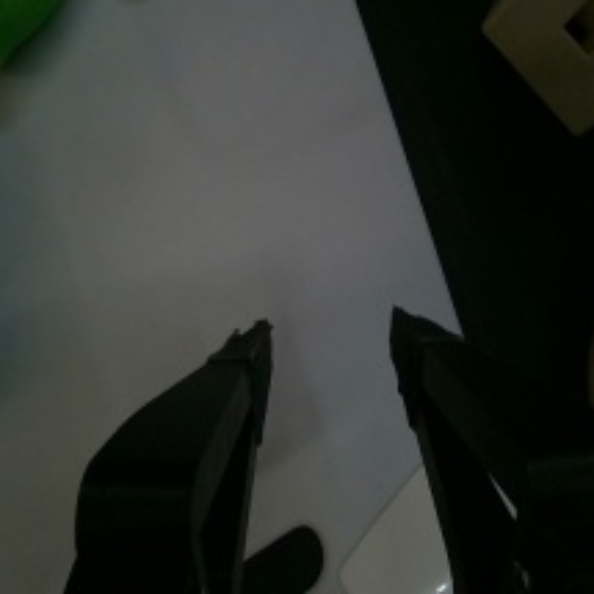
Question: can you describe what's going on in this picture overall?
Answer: it's a dim view looking down past two dark gripper fingers at a plain, pale surface. there's a very dark area along the right with a beige object in the top corner, and a bit of something bright green at the top left. a shiny white thing and a dark rounded shape show near the bottom.

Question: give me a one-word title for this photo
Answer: reaching

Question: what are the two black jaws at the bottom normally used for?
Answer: they're for gripping and picking things up.

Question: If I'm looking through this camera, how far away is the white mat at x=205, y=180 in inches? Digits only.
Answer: 7.9

